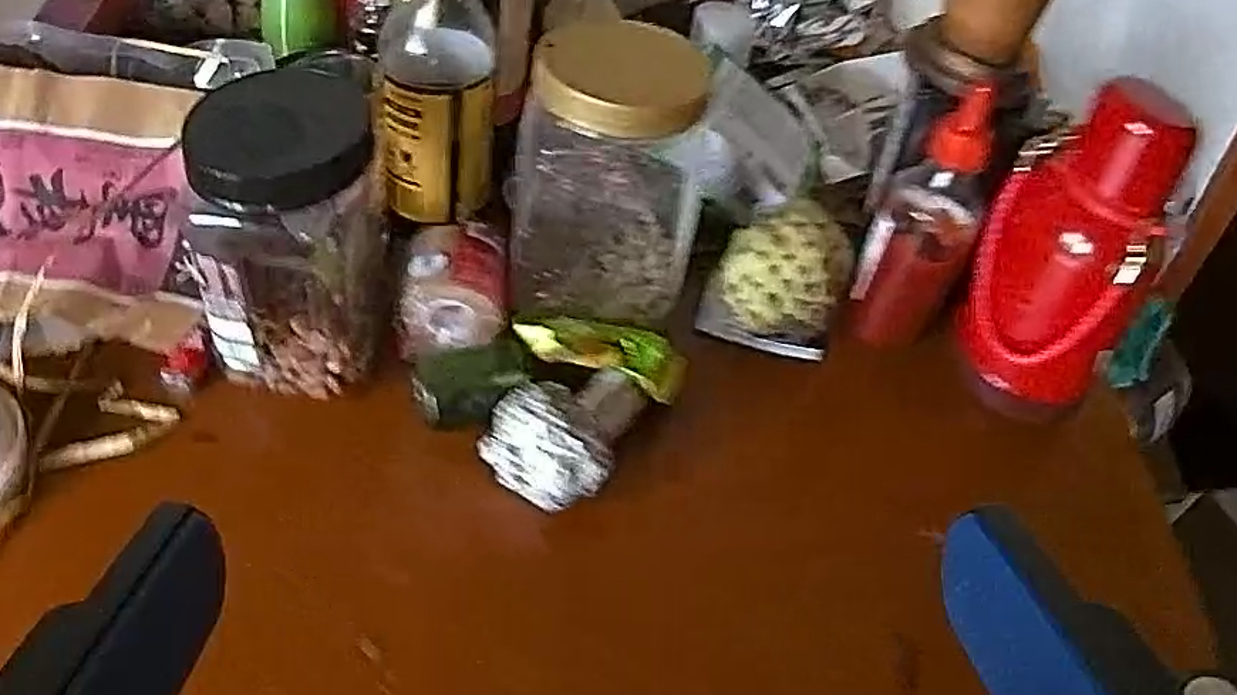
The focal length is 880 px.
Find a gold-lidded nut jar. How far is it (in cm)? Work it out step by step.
Location: (609, 168)
Edges: (517, 161), (696, 179)
Size in the image = sqrt((696 - 517)**2 + (179 - 161)**2) = 180 px
Actual size ~ 8.7 cm
Depth = focal length * actual size / size in the image = 880 * 8.7 / 180 = 42.5 cm
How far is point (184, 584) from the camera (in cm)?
9.5
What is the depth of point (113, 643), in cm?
7.7
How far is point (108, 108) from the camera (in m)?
0.440
